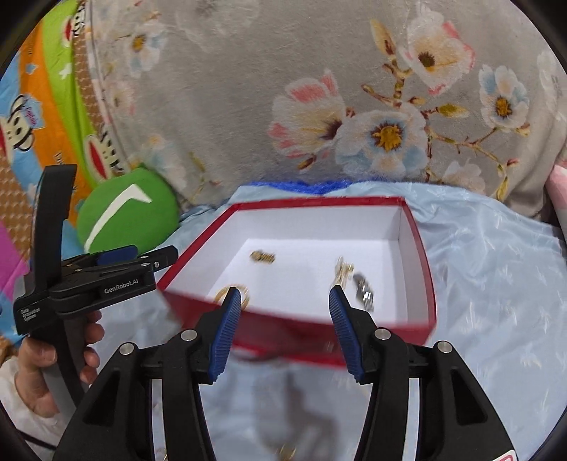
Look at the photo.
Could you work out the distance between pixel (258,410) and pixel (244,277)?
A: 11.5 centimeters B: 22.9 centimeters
B
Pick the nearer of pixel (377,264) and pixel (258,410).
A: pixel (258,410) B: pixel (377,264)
A
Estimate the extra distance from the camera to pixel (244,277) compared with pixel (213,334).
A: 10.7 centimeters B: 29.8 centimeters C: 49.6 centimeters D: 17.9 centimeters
B
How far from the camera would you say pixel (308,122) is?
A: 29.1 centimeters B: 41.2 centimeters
B
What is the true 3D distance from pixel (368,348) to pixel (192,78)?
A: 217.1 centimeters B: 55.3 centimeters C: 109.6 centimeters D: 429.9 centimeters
B
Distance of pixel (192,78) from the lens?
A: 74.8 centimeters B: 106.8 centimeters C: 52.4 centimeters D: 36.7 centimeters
D
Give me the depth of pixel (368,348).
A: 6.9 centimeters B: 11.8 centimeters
A
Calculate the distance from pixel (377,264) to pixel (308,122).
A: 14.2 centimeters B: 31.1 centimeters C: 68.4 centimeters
B
